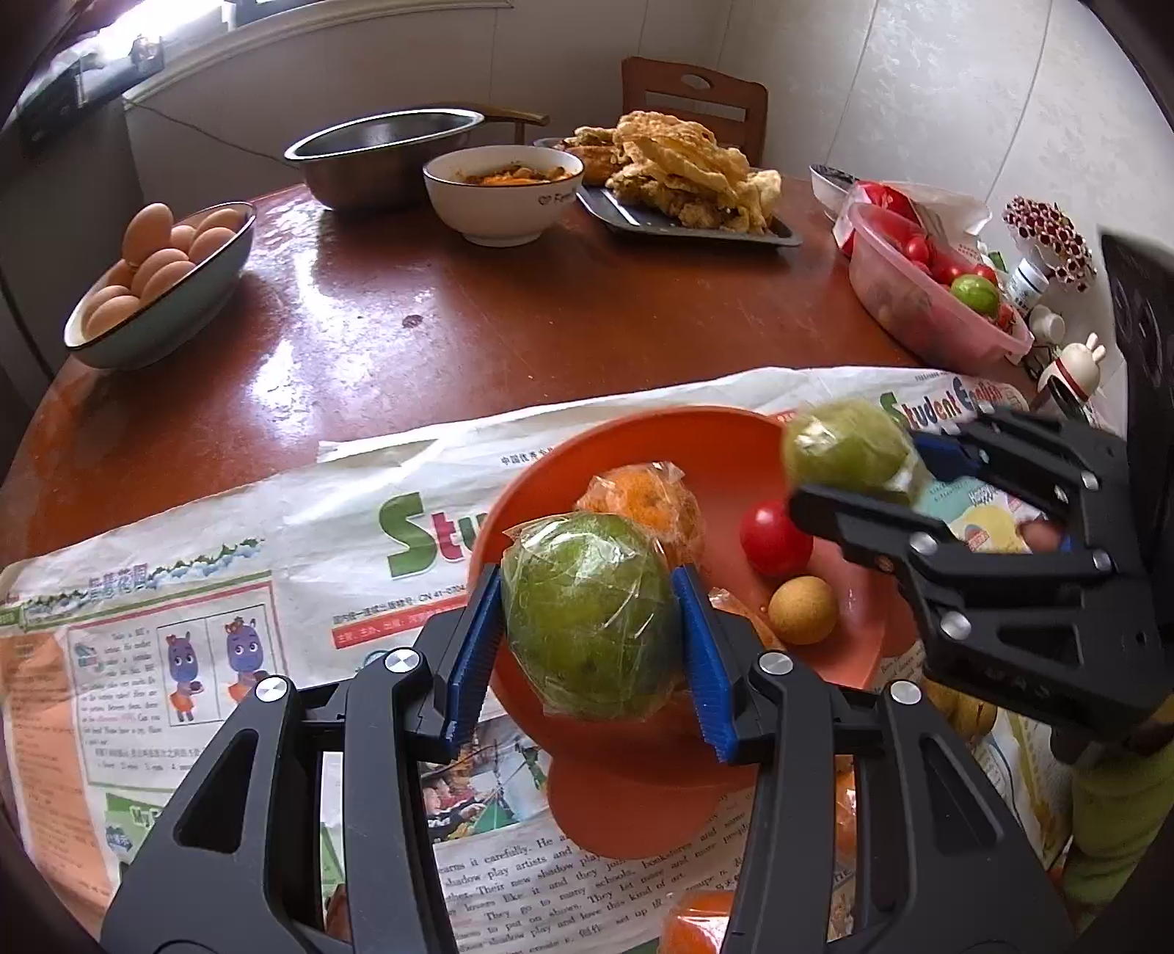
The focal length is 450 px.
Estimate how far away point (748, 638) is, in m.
0.09
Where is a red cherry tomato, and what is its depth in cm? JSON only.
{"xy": [776, 548], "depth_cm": 15.1}
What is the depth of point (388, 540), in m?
0.15
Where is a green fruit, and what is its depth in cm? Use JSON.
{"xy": [593, 617], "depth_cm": 9.1}
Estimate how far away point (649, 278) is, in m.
0.29
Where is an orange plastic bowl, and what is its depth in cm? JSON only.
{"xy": [629, 789], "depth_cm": 9.8}
